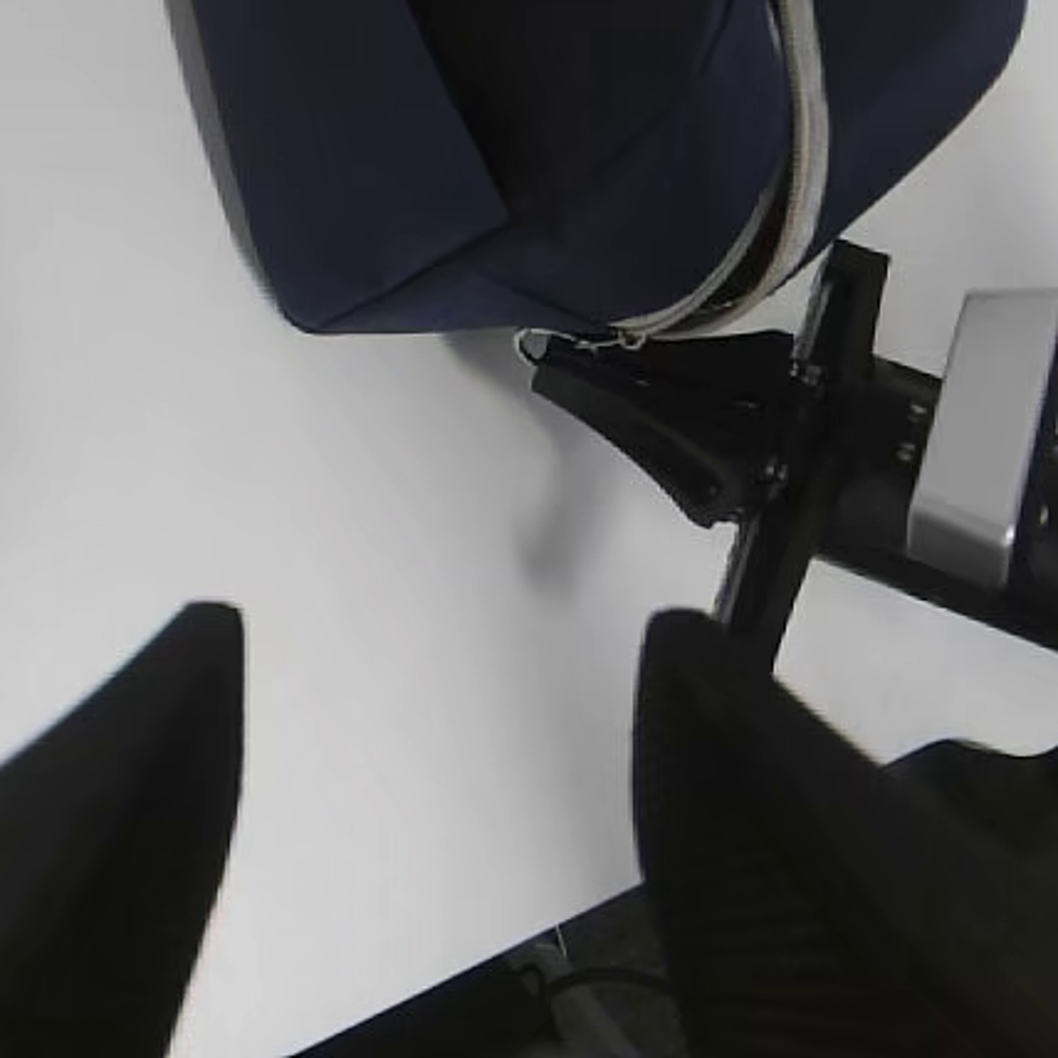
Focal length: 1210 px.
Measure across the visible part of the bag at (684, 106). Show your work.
Physical size ≈ 21.7 cm
Opposite edges: (216, 106), (972, 106)
Apparent size = 972 − 216 = 756 px
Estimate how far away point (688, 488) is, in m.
0.343
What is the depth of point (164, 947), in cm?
9.1
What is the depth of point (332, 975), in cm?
38.4
